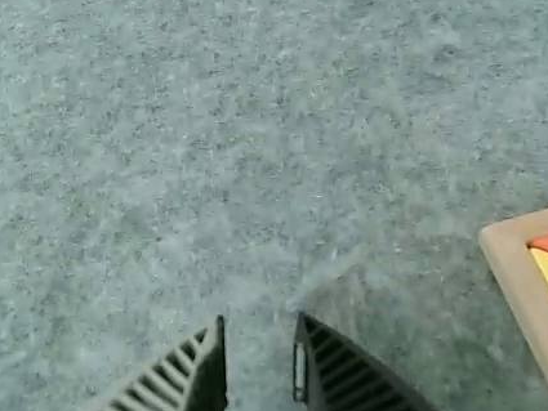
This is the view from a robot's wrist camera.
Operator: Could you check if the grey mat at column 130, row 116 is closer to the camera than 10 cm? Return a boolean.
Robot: false
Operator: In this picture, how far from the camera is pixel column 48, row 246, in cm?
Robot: 20.0 cm.
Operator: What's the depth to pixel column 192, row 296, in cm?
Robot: Its depth is about 18.3 cm.
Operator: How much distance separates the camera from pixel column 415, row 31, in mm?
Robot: It's roughly 216 mm from the lens.
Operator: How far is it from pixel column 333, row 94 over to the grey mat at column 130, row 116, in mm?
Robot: I get 78 mm.
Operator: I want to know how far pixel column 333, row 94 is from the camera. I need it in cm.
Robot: Close to 21.0 cm.
